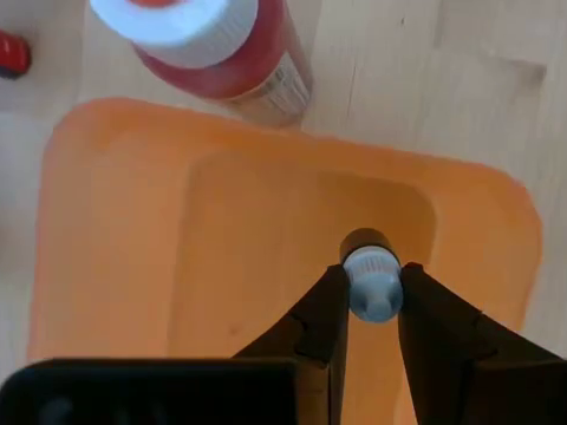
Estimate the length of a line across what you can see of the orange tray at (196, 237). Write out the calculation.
Real span ≈ 21.8 cm
Edges: (36, 230), (540, 220)
Span in pixels = √((540 − 36)² + (230 − 220)²) = 504 px
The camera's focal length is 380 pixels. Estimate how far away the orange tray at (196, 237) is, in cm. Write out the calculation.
Distance = focal length × real span / span in pixels = 380 × 21.8 / 504 = 16.4 cm
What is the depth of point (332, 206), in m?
0.161
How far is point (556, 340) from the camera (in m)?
0.167
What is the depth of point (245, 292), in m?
0.166
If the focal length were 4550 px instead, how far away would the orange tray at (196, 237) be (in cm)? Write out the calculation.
Distance = focal length × real span / span in pixels = 4550 × 21.8 / 504 = 196.8 cm
